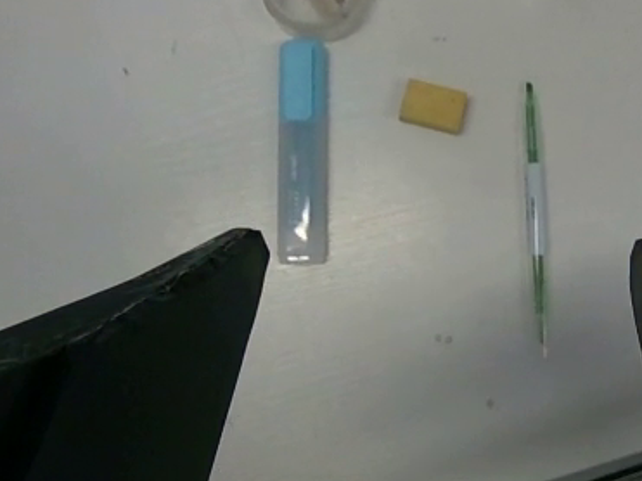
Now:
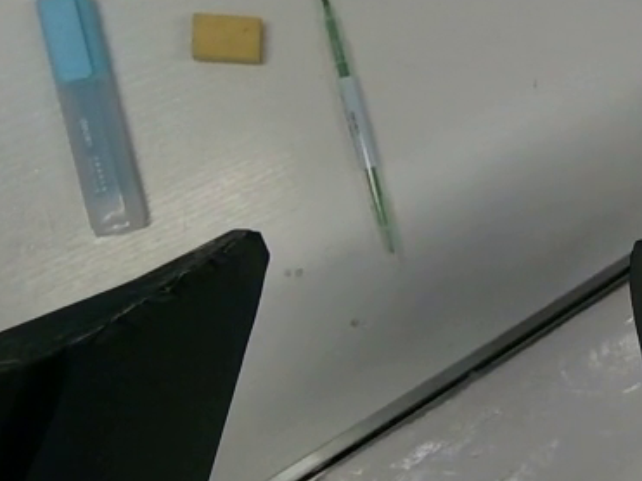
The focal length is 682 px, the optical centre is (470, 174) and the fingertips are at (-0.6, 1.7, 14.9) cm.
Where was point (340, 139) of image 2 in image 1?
[516, 220]
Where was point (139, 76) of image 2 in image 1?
[349, 125]
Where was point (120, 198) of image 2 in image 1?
[307, 232]
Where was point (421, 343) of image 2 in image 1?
[550, 440]
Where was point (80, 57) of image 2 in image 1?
[304, 101]
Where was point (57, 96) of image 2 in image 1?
[278, 130]
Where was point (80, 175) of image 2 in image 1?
[279, 205]
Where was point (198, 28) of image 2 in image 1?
[409, 92]
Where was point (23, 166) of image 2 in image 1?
[234, 187]
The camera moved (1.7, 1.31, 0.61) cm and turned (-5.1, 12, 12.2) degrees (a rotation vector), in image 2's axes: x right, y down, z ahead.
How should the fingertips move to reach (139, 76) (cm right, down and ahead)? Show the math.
Same point in image 1: (349, 125)
Lens distortion: small, but the parallax is too slight for a reliable depth
Depth: about 33.2 cm
Right of the camera: about -16.3 cm
Down from the camera: about -4.8 cm
From the fingertips = (right, down, depth) - fingertips = (-16.3, -4.8, 33.2) - (-0.6, 1.7, 14.9) = (-15.7, -6.5, 18.3) cm
Between the fingers? no
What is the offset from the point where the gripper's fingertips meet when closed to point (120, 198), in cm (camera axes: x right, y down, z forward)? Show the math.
Same point in image 1: (307, 232)
Lens distortion: small, but the parallax is too slight for a reliable depth
Depth: about 31.8 cm
Right of the camera: about -16.5 cm
Down from the camera: about 1.1 cm
From the fingertips = (right, down, depth) - fingertips = (-16.5, 1.1, 31.8) - (-0.6, 1.7, 14.9) = (-15.9, -0.6, 16.9) cm
Between the fingers? no
